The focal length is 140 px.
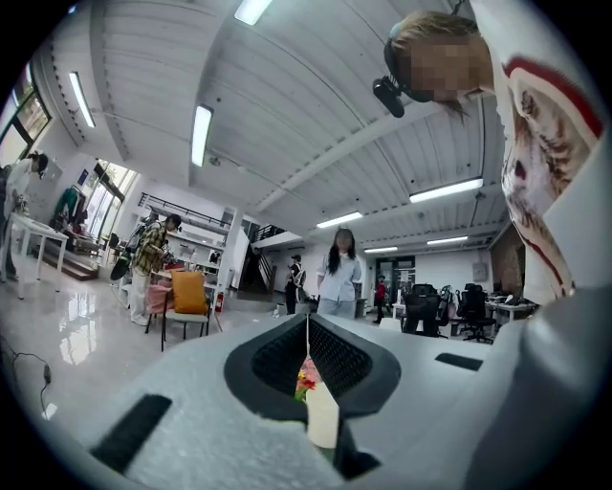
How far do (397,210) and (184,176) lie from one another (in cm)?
520.9

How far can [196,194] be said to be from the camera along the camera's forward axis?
3174 millimetres

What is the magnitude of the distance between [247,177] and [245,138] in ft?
3.36

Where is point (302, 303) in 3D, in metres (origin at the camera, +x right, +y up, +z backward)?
(-0.115, -1.887, -4.333)

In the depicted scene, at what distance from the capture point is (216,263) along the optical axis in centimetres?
318.4

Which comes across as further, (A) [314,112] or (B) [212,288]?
(B) [212,288]

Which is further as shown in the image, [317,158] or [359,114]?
[317,158]

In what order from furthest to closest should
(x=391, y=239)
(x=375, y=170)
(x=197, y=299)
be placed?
(x=391, y=239) > (x=375, y=170) > (x=197, y=299)

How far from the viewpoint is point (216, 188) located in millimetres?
3249

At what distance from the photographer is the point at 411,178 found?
2139 mm

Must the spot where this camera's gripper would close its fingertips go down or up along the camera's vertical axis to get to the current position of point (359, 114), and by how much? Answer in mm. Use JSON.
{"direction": "up", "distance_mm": 1636}

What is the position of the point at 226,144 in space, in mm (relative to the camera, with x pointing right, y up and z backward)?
(-1353, 1689, -1969)

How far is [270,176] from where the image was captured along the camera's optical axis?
2.76m

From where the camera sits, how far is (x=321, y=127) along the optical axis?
1.64m

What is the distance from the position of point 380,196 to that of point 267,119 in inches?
100.79

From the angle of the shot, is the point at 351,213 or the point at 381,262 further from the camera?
the point at 381,262

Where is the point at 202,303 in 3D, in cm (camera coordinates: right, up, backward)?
(-116.2, -67.2, -134.2)

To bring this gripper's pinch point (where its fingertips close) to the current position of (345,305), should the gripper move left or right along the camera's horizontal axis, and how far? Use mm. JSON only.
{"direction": "right", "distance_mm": 381}

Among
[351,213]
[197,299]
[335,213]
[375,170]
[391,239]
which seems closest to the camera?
[197,299]

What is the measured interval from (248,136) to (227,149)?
1.817ft

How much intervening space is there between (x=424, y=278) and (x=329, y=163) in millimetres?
5529

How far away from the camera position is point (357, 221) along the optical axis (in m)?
3.94

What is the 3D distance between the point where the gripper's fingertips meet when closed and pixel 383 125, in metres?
2.09

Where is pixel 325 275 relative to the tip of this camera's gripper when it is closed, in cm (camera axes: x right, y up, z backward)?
(19.7, -27.9, -139.2)

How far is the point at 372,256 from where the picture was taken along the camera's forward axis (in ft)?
18.30

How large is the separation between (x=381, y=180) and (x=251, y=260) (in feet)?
18.62

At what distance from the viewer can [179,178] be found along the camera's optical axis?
2.68m
